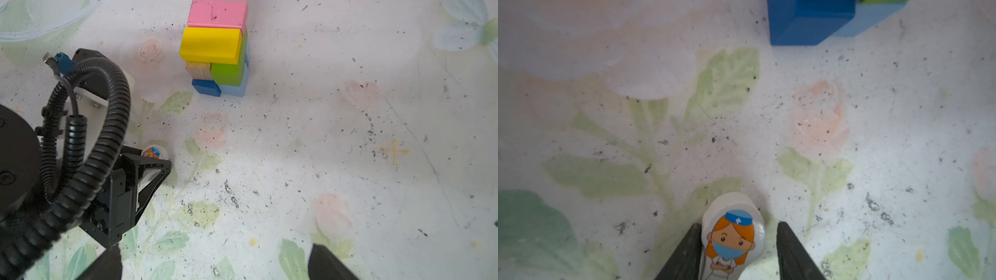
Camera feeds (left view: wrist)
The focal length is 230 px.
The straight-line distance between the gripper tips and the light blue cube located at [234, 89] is 20.6 cm.
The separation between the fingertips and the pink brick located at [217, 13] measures 21.4 cm.
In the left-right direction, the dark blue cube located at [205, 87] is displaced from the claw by 0.9 cm left.
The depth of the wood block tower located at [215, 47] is 22.9 cm.
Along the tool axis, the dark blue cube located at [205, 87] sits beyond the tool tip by 20.5 cm.
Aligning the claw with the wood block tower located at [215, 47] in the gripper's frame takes 0.3 cm right and 5.0 cm up.
